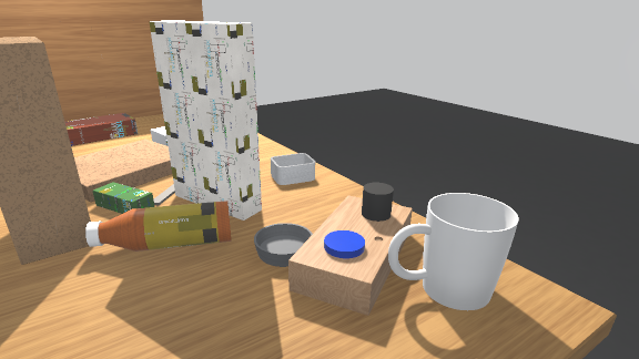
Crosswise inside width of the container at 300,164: 5.1cm
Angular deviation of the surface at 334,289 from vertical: 0 degrees
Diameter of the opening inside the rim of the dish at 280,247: 6.8cm
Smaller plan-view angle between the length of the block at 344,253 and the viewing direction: 24 degrees
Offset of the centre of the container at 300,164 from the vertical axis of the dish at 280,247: 24.4cm
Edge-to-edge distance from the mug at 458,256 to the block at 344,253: 0.6cm
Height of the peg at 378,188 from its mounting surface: 3.6cm
